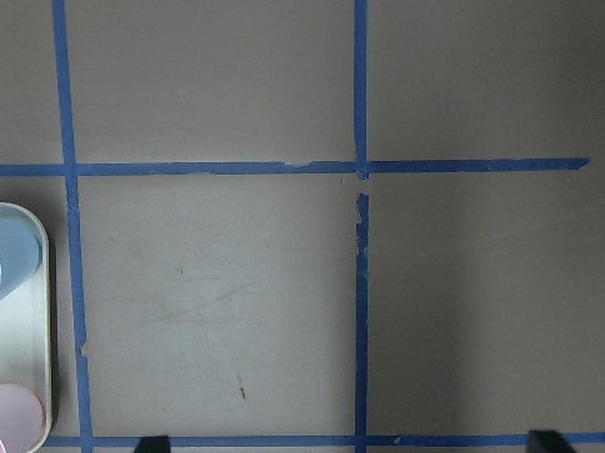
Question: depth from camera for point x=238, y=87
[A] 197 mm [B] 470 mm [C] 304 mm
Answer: [B]

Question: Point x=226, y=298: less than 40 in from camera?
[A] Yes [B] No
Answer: [A]

